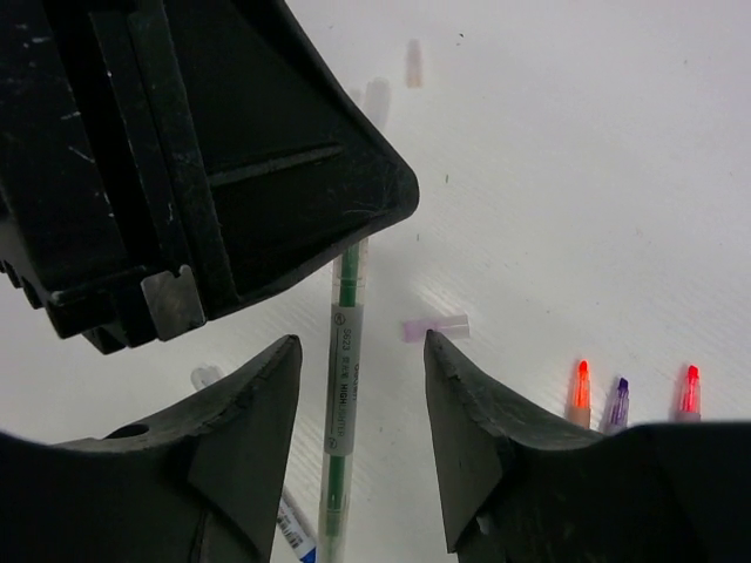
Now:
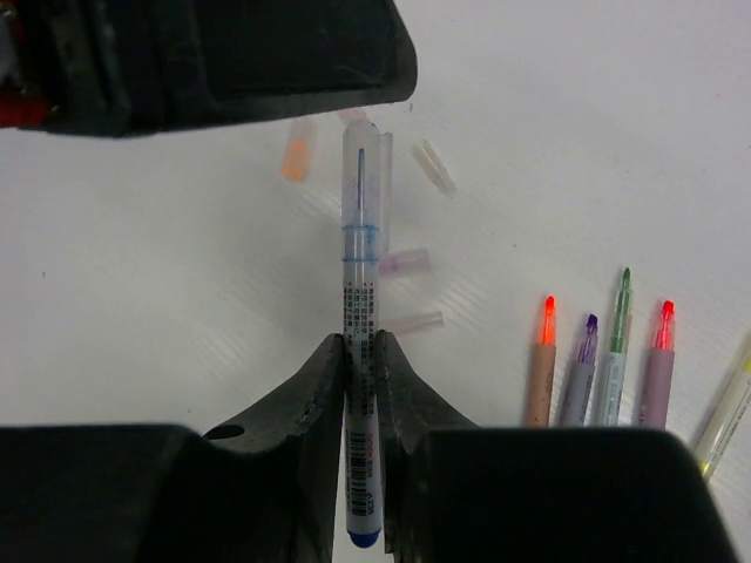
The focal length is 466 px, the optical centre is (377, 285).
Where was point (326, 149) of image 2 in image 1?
hidden
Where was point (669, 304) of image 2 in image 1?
[694, 369]
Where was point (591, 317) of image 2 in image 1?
[622, 380]
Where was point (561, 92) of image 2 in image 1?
[587, 166]
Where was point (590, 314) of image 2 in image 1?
[621, 378]
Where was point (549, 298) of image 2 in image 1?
[582, 362]
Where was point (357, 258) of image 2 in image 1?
moved
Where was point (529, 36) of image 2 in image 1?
[556, 114]
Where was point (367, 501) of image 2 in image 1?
moved
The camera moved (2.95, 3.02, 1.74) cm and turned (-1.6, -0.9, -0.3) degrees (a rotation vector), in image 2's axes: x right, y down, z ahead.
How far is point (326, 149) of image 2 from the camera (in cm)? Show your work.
In image 1: hidden, so can't triangulate
Estimated depth ≈ 28.4 cm
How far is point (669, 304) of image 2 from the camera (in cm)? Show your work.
In image 1: (694, 369)
Lens distortion: small
With the camera's turn undone = (694, 369) rotated by (1.6, 0.9, 0.3) degrees = (703, 358)
Disparity in y = 358 − 304 = 54 px
Pixels from centre = 358 − 285 = 73 px
Depth = (focal length × move down − pixels from centre × move ahead) / disparity = (466 × 3.02 − 73 × 1.74) / 54 = (1407.32 − 127.02) / 54 = 1280.3 / 54 = 23.7 cm
